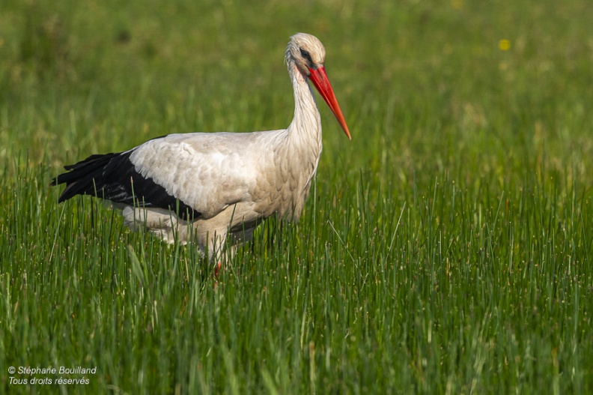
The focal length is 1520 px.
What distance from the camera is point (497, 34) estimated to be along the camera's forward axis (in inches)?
1133

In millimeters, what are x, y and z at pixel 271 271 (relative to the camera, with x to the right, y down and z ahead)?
(-122, 361, 7418)

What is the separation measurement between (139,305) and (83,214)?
2.72m

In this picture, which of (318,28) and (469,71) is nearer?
(469,71)

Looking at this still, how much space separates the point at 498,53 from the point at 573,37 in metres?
1.92

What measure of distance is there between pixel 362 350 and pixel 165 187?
3.64 m

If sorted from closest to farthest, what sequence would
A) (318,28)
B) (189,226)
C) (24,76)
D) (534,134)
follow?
(189,226), (534,134), (24,76), (318,28)

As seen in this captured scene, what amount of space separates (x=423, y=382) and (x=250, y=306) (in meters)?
1.11

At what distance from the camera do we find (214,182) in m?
8.68

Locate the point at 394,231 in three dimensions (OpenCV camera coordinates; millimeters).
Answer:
(590, 204, 9211)

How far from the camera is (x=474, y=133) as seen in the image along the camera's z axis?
15102mm

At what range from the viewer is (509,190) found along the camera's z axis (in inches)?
440

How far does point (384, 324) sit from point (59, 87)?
48.1 ft

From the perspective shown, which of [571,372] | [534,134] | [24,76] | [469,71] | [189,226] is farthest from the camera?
[469,71]

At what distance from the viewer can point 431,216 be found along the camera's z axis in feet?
28.0

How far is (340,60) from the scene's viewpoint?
26.1 metres

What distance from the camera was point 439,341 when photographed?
641 cm

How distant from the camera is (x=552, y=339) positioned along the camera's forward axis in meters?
6.46

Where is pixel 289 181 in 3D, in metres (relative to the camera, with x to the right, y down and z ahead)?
(-0.04, -0.09, 8.87)

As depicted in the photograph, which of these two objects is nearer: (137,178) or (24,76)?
(137,178)

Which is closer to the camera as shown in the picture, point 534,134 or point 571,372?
point 571,372

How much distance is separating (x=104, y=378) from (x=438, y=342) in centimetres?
151

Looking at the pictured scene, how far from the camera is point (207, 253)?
909 cm
